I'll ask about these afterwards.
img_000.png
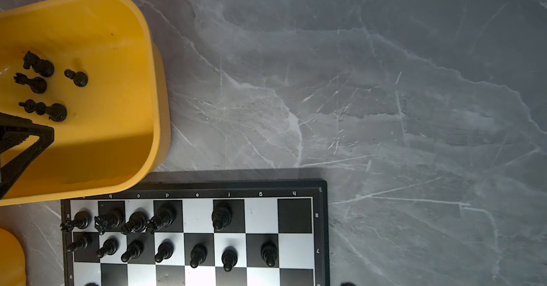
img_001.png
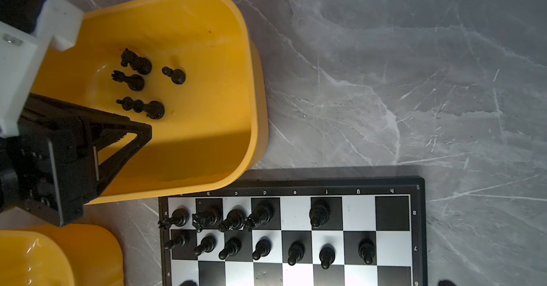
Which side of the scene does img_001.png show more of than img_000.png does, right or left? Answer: Left
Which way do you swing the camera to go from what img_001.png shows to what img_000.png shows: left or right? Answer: Right
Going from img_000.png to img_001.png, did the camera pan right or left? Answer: Left
